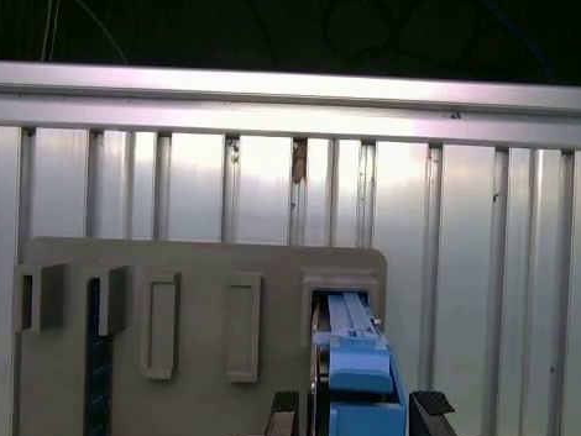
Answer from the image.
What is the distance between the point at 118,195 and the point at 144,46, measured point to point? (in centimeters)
96.9 centimeters.

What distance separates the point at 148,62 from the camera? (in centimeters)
115.7 centimeters.

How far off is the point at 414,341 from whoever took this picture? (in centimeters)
28.6 centimeters.

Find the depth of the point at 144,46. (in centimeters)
115.6 centimeters.

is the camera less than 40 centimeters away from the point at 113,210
Yes.

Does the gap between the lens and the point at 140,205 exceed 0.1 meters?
Yes.

